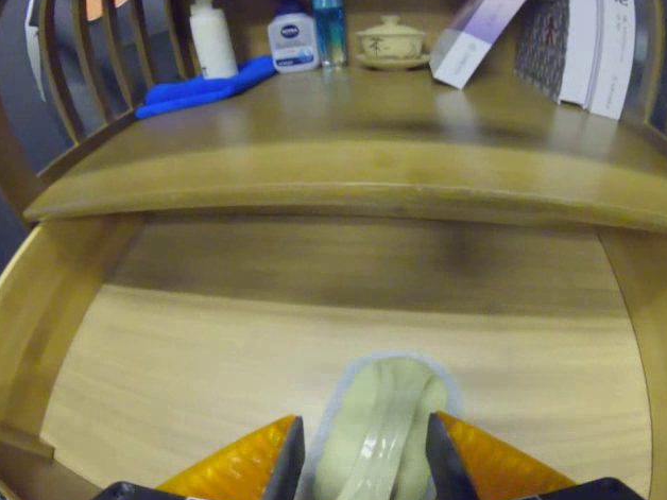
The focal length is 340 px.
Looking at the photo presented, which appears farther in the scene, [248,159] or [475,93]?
[475,93]

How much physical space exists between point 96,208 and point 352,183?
175 mm

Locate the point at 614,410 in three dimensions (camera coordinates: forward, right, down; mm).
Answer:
(147, 192, 121)

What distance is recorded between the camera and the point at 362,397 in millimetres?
158

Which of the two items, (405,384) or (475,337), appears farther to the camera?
(475,337)

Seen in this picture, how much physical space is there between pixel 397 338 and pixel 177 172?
188mm

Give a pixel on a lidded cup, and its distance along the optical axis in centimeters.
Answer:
(390, 38), 30.3 centimeters

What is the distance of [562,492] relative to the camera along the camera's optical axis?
0.05 m

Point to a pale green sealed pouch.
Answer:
(378, 450)

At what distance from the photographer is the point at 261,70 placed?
14.49 inches

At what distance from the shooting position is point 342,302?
0.814 feet

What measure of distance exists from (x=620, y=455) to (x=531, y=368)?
108 millimetres

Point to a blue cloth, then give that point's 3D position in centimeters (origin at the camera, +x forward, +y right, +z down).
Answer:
[203,89], at (32.0, -14.8, -20.8)

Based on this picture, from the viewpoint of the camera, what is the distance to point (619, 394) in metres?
0.15

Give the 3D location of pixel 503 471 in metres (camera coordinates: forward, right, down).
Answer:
(0.074, 0.052, 0.079)

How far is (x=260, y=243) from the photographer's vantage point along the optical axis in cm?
30.9

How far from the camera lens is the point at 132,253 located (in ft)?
1.06

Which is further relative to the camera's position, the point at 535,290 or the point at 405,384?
the point at 535,290

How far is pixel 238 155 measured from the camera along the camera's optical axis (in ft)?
0.63

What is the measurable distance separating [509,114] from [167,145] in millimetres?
264

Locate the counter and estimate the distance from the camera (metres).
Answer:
[376,153], 0.171 metres
